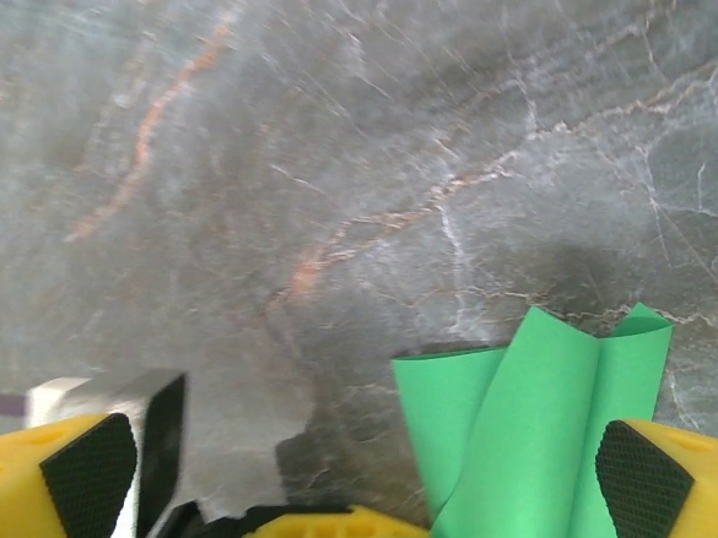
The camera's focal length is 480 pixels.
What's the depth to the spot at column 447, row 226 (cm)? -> 14.5
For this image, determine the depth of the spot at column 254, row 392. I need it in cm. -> 20.7
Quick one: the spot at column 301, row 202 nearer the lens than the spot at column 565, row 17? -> no
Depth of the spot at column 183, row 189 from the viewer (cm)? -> 21.5
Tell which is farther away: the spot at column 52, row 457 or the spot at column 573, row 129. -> spot at column 573, row 129
